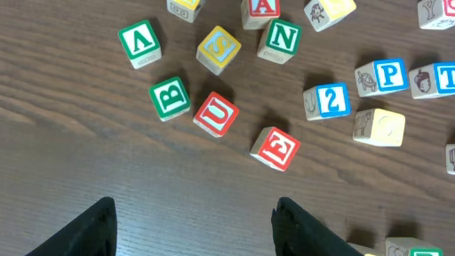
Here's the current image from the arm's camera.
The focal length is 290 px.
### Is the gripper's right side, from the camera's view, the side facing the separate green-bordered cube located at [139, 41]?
no

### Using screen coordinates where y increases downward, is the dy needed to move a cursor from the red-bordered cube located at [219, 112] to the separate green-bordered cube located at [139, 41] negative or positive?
negative

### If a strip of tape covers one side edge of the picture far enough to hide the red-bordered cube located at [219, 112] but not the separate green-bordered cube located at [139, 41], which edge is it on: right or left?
right

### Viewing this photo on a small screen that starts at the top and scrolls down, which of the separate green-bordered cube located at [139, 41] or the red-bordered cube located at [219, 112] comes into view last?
the red-bordered cube

